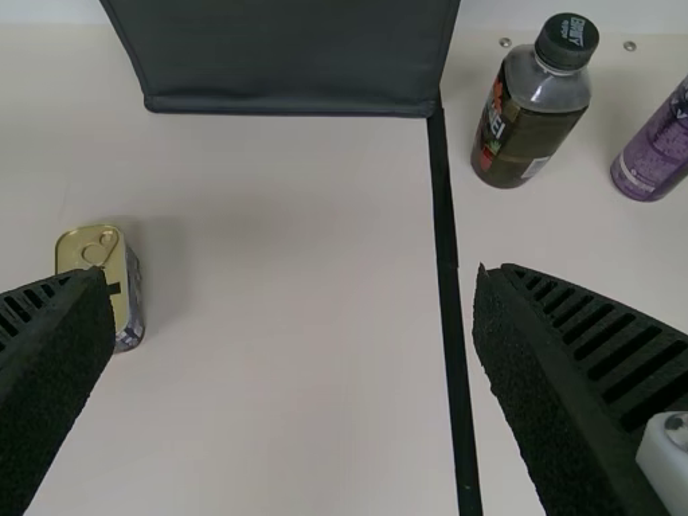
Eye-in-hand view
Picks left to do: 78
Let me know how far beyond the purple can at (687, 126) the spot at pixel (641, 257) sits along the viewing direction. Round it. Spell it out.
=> Seven centimetres
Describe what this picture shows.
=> Two black gripper fingers are spread apart above a white surface holding a gold-topped tin, a dark-capped bottle and a purple can, with a black strip running across it.
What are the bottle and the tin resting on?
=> A white surface
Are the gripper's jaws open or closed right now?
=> Open
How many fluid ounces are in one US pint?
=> 16 fluid ounces
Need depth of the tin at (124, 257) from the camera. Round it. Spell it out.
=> Forty-two centimetres
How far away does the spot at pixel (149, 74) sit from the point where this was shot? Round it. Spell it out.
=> Fifty centimetres
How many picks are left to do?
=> 78 picks
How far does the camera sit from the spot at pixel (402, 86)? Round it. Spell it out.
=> Fifty-two centimetres
